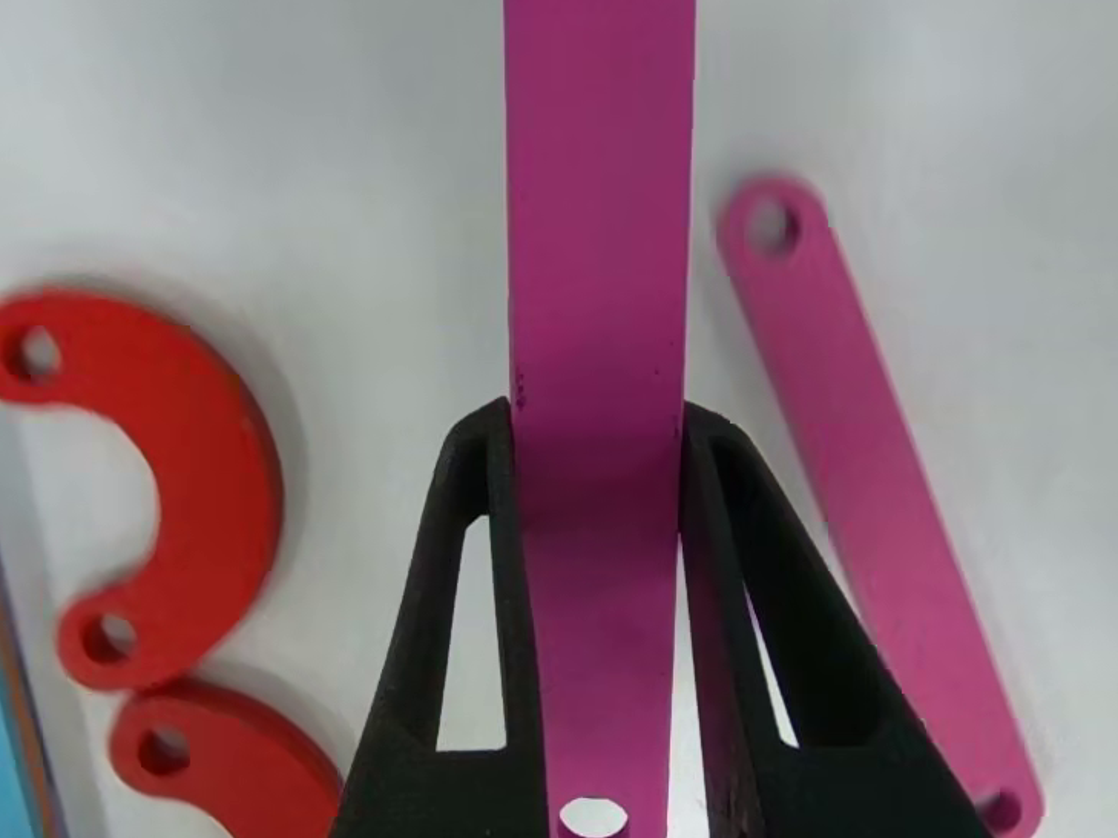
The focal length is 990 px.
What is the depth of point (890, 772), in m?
0.077
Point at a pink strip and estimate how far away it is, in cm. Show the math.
Position in the image: (775, 237)
Endpoints: (832, 533), (931, 495)
Size in pixels = √((931 − 832)² + (533 − 495)²) = 106 px
Real size ≈ 1.9 cm
Depth = focal length × real size / size in pixels = 990 × 1.9 / 106 = 17.7 cm
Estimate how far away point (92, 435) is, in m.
0.177
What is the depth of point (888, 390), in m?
0.170
